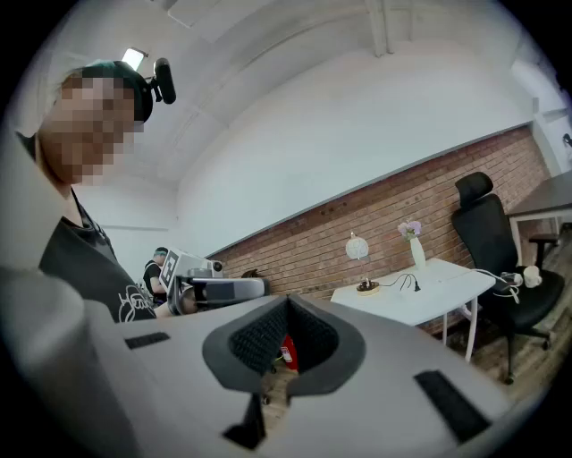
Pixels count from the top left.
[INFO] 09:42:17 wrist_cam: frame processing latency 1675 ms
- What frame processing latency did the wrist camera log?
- The logged frame processing latency was 1675 ms.
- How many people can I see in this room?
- Two people are visible, one close by on the left and one further back.
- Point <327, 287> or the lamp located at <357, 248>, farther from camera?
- Point <327, 287>.
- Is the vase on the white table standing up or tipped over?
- The vase is standing upright.
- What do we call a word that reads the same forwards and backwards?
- A word that reads the same in both directions is called a palindrome.
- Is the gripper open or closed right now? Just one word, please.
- Open
